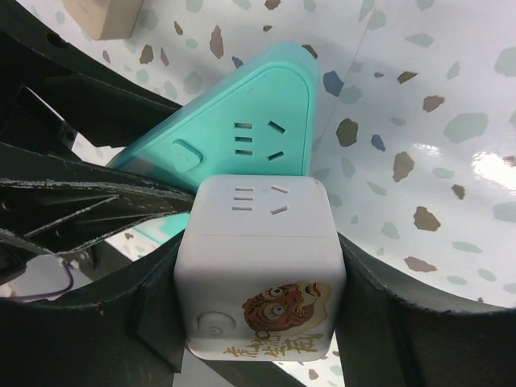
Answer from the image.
- What gripper opening do I need for the plug at (260, 270)?
- 5.3 centimetres
- How far does the camera sit from the plug at (260, 270)?
- 9.8 centimetres
